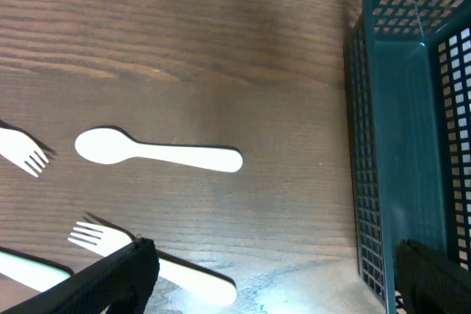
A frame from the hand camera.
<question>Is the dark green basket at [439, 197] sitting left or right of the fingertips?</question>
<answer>Right</answer>
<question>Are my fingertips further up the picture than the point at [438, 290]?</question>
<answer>Yes</answer>
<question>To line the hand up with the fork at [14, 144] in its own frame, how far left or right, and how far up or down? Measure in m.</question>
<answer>0.243 meters left, then 0.043 meters down</answer>
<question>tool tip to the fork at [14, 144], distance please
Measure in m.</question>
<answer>0.303 meters</answer>
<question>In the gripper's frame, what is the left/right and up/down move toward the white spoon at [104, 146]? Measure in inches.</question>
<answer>6.5 inches left, then 2.0 inches down</answer>
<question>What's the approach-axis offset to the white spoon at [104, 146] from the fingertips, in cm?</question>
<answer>18.7 centimeters</answer>
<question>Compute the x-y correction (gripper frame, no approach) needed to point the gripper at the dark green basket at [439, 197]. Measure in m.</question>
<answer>0.183 meters right, then 0.116 meters down</answer>
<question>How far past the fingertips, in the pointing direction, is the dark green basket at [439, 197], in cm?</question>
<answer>19.7 centimeters</answer>
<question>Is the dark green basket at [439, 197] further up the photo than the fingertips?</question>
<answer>Yes</answer>
